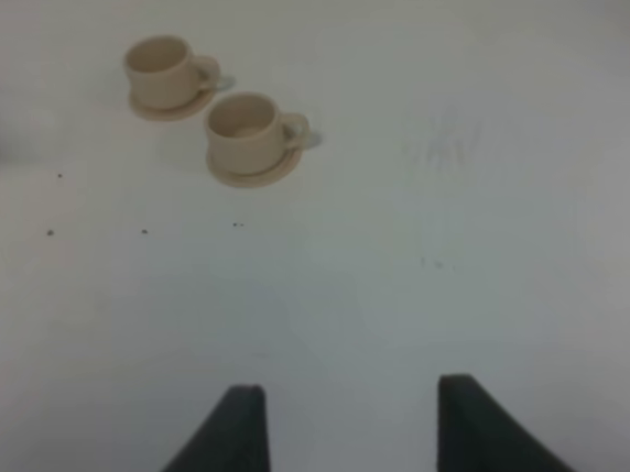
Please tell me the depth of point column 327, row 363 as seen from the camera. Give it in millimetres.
Approx. 400 millimetres.
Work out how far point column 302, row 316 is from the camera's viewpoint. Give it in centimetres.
Approx. 42.5 centimetres.
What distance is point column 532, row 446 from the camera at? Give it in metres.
Approx. 0.088 metres.
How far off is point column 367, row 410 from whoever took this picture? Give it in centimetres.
Approx. 37.7 centimetres.
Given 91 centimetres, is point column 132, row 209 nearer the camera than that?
Yes.
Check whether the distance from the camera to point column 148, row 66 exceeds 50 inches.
No.
